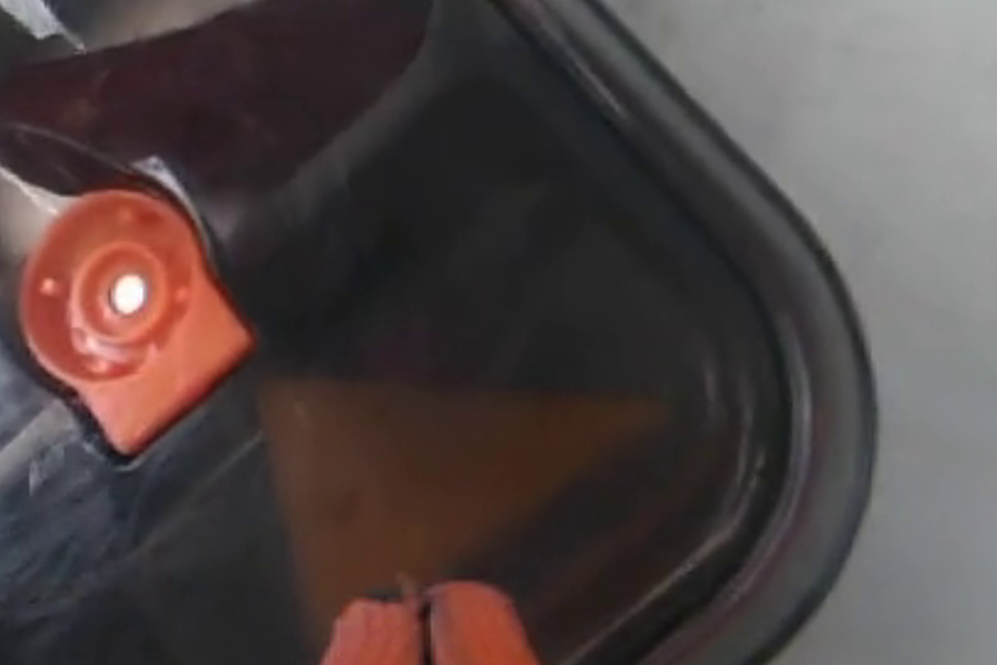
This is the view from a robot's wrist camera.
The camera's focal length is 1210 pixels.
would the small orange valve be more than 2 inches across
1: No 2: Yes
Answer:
1
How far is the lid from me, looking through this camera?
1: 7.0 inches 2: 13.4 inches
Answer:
1
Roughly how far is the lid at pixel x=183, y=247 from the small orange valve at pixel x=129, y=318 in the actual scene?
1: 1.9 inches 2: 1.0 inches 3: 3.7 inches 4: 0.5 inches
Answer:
4
